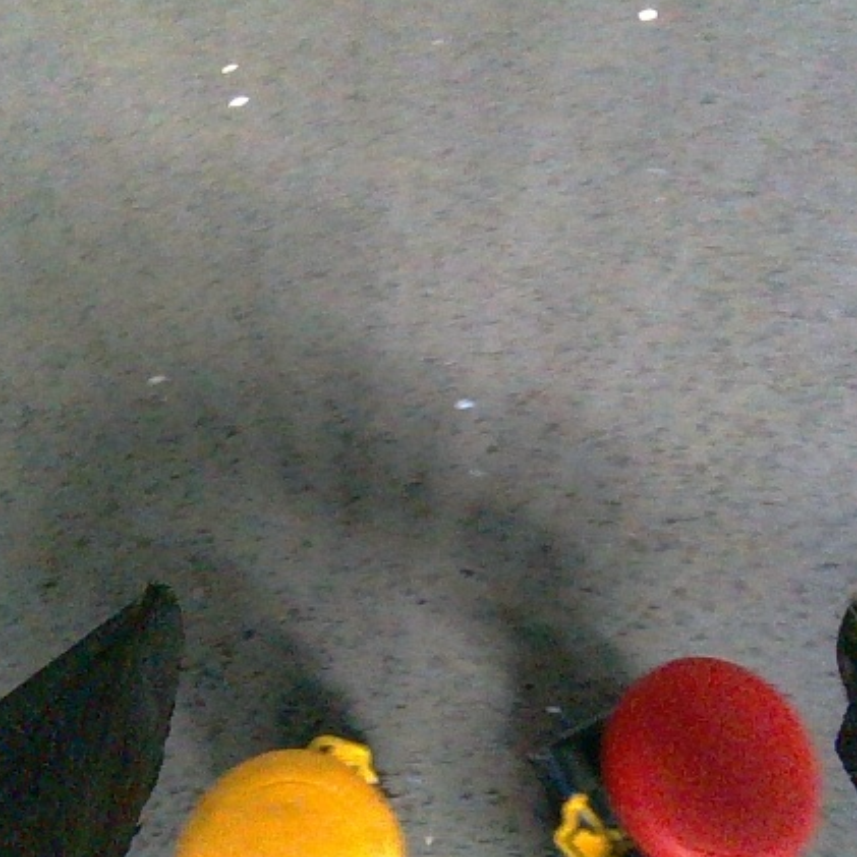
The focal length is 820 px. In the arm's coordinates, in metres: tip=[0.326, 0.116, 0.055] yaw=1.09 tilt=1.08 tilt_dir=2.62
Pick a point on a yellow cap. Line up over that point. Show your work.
Yellow cap: at (294, 841)
Going straight down, the gripper lands at: (417, 785)
Offset right in the picture ≈ -0.026 m
Offset up in the picture ≈ -0.021 m
Picture right, in the arm's axes = (cos(yaw), sin(yaw)) = (cos(1.09), sin(1.09)) = (0.462, 0.887)
Picture up, in the arm's axes = (-sin(yaw), cos(yaw)) = (-0.887, 0.462)
Move = offset right * picture right + offset up * picture up = -0.026 * (0.462, 0.887) + (-0.021) * (-0.887, 0.462) = (0.007, -0.033) m
Goal = tip + move = (0.326, 0.116) + (0.007, -0.033) = (0.333, 0.083) m
Length of the move = sqrt(0.007^2 + (-0.033)^2) = 0.034 m
Lined up to begin with (within 0.02 m)? 0.034 >= 0.02, so no
